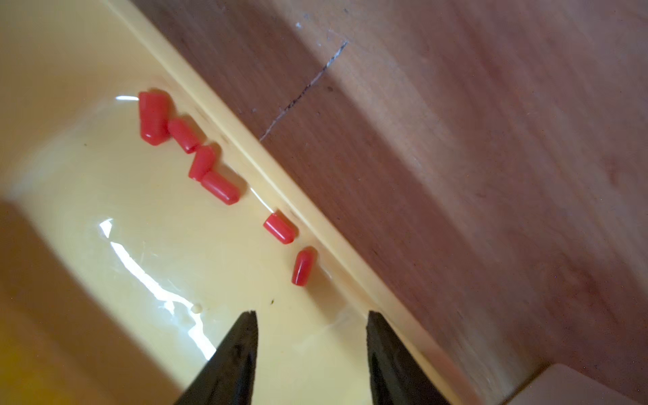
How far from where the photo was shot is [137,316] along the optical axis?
12.7cm

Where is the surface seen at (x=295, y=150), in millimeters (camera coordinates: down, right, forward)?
(-26, -13, 135)

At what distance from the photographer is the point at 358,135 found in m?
0.138

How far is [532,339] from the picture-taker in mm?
147

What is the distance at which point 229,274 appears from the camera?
130 millimetres

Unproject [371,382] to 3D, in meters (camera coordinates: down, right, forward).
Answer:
(0.067, 0.021, 0.088)

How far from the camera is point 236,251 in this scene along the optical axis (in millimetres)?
130

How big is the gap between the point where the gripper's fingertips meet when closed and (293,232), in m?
0.051

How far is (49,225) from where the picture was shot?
0.123 metres

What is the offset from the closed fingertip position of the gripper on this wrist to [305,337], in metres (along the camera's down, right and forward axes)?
(0.026, -0.007, 0.038)

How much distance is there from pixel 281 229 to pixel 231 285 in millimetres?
42

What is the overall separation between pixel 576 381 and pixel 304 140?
8.20 inches

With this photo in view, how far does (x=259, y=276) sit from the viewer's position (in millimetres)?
131

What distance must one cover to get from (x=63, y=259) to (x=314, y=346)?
0.479 feet

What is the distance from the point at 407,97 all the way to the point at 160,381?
0.696 ft

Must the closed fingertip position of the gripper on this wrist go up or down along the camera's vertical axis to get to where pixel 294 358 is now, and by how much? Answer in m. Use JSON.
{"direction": "down", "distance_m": 0.037}

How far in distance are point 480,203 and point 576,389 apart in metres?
0.110

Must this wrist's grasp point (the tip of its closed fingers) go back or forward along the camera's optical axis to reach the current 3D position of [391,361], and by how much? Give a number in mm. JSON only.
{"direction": "back", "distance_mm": 27}

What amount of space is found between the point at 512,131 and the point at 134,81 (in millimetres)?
230

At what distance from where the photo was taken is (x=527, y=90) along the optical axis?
14.8 centimetres

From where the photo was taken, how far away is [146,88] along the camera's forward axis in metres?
0.126

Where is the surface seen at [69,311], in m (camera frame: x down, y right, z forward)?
(0.058, -0.135, 0.124)
